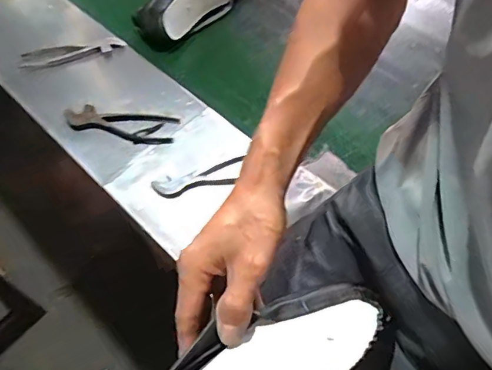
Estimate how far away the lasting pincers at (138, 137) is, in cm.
77.4
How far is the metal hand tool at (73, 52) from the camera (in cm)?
87.7
